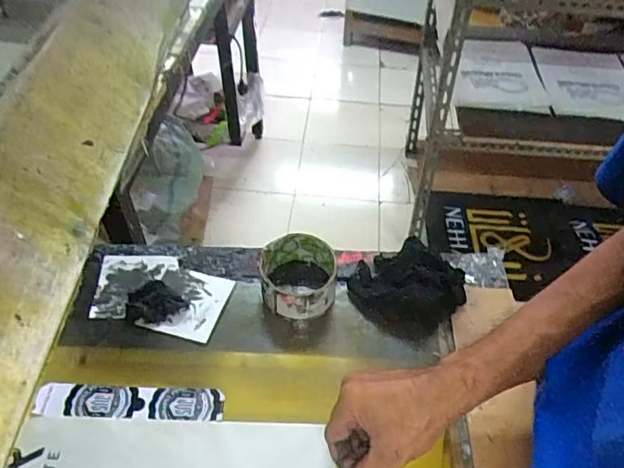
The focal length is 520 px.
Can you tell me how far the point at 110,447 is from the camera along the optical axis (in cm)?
45.8

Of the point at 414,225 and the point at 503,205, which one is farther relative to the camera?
the point at 503,205

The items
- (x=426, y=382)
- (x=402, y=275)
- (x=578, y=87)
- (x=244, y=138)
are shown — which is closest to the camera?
(x=426, y=382)

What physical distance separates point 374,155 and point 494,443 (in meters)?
1.656

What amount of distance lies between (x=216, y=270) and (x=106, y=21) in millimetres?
407

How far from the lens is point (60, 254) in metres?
0.142

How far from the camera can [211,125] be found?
5.066 feet

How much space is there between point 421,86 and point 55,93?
65.96 inches

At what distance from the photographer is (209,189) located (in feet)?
5.373

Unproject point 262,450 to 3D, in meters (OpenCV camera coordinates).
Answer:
(-0.043, 0.190, 0.457)

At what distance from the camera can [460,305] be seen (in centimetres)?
55.5

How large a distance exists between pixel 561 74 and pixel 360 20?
1.024 meters

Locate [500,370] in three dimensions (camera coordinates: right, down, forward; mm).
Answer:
(151, 109, 408)

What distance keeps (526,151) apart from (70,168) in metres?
1.318

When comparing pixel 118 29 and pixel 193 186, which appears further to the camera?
pixel 193 186

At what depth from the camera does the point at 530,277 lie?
157.2cm

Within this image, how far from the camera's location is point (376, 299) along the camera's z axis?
54.4cm

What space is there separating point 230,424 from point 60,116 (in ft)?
1.217

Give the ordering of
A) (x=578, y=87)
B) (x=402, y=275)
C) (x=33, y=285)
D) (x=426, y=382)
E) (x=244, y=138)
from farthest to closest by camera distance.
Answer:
(x=244, y=138) > (x=578, y=87) > (x=402, y=275) > (x=426, y=382) > (x=33, y=285)

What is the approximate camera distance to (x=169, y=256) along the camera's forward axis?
23.38 inches

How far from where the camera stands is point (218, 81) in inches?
62.48

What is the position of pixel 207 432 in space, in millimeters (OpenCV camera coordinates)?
(-93, 177, 466)

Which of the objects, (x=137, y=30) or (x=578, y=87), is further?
(x=578, y=87)
